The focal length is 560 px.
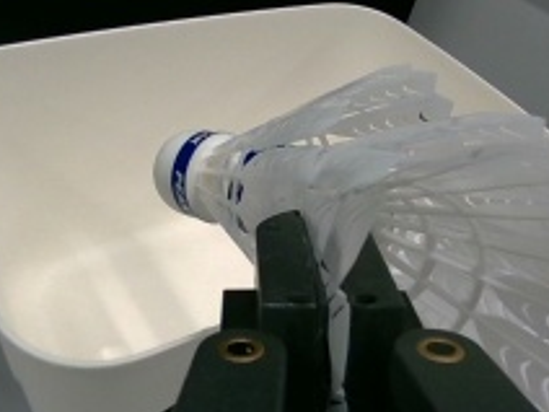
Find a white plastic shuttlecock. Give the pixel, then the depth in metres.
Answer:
(413, 213), 0.150 metres

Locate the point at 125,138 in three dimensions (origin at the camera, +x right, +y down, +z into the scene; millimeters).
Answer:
(-87, -39, 327)

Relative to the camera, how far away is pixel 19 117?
0.913 ft

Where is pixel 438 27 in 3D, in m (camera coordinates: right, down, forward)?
(0.455, -0.494, 1.586)

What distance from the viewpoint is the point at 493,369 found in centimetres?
6.7

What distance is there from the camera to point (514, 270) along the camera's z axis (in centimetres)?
14.2

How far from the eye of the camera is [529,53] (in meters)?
1.404

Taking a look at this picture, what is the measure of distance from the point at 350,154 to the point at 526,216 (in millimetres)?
51

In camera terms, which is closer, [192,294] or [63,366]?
[63,366]

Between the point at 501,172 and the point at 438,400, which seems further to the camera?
the point at 501,172

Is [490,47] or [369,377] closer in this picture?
[369,377]

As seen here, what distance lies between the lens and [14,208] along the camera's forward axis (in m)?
0.302

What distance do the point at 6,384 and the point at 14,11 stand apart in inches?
35.95

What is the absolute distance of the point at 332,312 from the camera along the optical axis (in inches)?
3.24

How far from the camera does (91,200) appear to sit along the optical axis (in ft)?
1.108

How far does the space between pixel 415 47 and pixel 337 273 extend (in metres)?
0.273

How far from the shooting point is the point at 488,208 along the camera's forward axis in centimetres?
15.0

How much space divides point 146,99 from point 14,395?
17.4 centimetres
